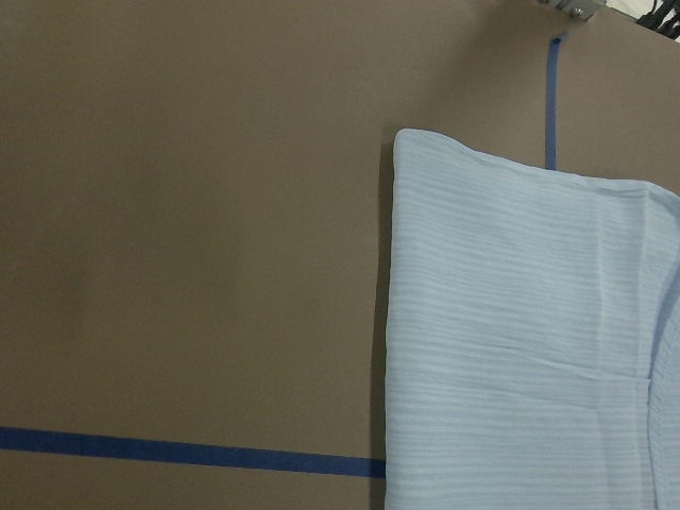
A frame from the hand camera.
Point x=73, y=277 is 0 inches above the tabletop.
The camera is 11 inches above the tabletop.
